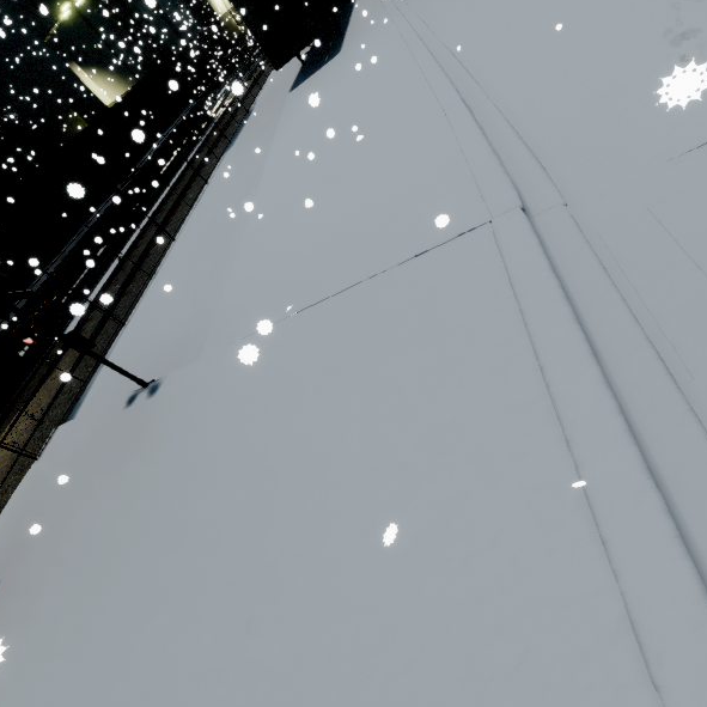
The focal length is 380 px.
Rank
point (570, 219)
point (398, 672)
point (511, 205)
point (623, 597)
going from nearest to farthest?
point (623, 597) < point (398, 672) < point (570, 219) < point (511, 205)

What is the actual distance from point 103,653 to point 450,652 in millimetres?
3718

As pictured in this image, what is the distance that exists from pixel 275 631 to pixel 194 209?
1502 cm

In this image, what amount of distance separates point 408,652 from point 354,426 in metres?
1.82

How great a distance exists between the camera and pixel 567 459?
8.45 ft

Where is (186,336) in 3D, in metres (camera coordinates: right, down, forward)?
(-3.74, -0.37, 8.48)

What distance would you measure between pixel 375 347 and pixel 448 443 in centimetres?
151

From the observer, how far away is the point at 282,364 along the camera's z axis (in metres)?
5.07

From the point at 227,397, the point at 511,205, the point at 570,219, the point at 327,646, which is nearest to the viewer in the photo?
the point at 327,646

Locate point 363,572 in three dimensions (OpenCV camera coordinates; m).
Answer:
(0.07, 1.66, 2.89)

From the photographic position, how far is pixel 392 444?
11.2 feet

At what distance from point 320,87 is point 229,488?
14762 mm

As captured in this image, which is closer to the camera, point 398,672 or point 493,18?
point 398,672

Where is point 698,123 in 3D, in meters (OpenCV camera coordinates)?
(3.49, -2.33, 3.94)

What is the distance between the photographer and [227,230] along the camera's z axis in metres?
11.5

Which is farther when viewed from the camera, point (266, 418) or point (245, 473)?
point (266, 418)

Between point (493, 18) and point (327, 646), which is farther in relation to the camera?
point (493, 18)

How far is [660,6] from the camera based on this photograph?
18.1 ft

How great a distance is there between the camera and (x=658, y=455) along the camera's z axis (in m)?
2.48

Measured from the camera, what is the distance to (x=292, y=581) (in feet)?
10.4

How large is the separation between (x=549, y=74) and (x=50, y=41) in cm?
3688

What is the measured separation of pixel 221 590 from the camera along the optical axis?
3513 mm

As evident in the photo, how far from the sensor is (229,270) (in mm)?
9536
